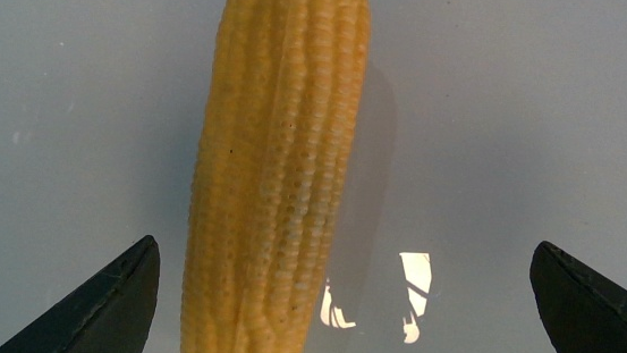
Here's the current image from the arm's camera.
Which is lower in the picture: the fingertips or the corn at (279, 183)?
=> The fingertips.
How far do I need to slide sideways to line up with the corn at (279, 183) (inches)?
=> Left by 0.6 inches.
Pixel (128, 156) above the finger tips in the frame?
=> Yes.
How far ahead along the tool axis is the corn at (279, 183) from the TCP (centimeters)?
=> 3.5 centimeters.
